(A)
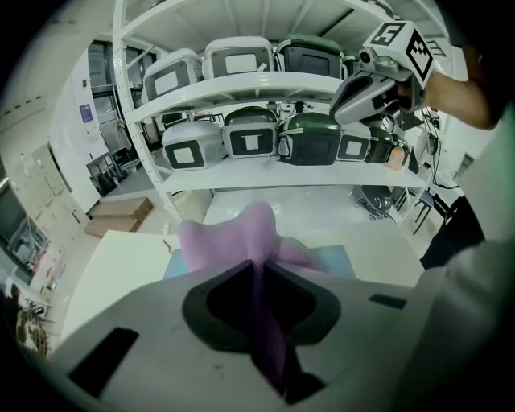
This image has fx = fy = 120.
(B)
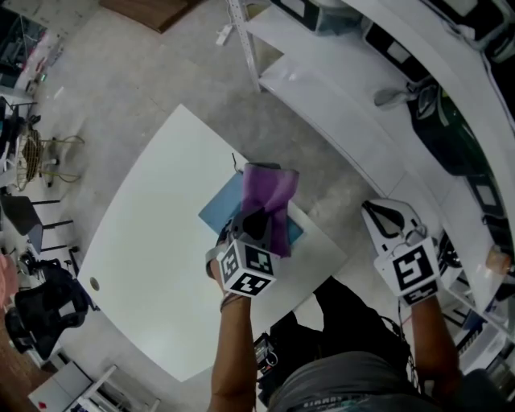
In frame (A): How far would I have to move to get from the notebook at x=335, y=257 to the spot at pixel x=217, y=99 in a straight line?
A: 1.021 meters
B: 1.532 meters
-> A
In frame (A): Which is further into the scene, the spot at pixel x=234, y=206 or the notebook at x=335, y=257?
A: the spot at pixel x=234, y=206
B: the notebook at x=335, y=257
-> A
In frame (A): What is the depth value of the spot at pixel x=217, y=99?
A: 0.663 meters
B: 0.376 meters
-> A
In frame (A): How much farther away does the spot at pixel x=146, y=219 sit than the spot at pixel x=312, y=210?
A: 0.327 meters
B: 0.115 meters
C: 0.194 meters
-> A
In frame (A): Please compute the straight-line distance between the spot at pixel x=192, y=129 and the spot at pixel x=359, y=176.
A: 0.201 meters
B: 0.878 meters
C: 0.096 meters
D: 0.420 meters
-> B
